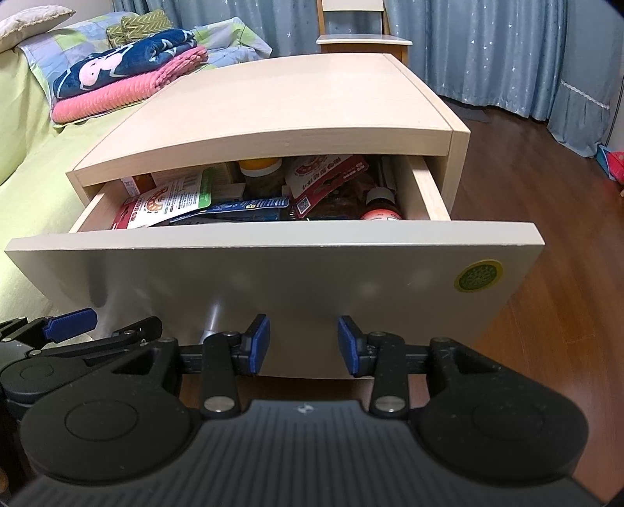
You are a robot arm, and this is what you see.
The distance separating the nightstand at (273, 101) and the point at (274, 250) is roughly 0.199 meters.
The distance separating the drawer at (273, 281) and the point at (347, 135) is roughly 0.130 meters.
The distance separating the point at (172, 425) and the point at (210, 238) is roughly 0.081 meters.
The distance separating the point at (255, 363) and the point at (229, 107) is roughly 0.249 meters.
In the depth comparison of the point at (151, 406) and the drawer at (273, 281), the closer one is the point at (151, 406).
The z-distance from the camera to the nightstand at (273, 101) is 0.255 meters.
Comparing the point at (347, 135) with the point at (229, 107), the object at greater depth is the point at (229, 107).
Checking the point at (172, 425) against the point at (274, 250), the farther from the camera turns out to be the point at (274, 250).
